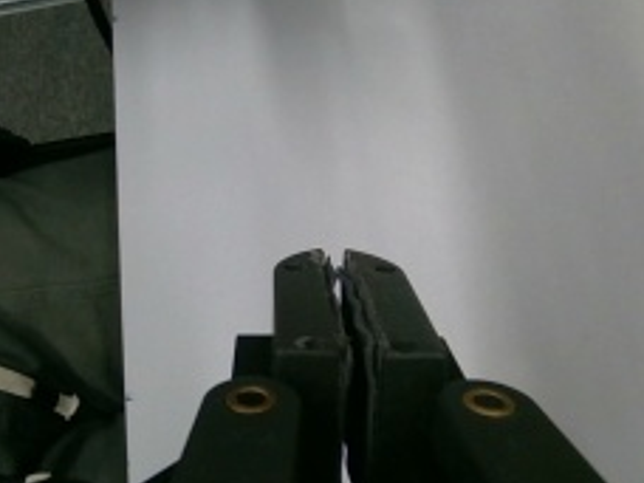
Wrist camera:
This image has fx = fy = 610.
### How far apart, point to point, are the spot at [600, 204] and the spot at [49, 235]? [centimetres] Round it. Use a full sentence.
In the real scene, the spot at [600, 204] and the spot at [49, 235] are separated by 31 cm, point to point.

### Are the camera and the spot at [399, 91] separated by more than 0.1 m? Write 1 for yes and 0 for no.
1

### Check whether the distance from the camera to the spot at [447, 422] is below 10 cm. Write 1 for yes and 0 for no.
1

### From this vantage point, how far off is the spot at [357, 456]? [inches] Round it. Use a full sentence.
The camera sees the spot at [357, 456] at a depth of 3 in.

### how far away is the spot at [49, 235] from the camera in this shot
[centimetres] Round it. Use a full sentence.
The depth of the spot at [49, 235] is 38 cm.

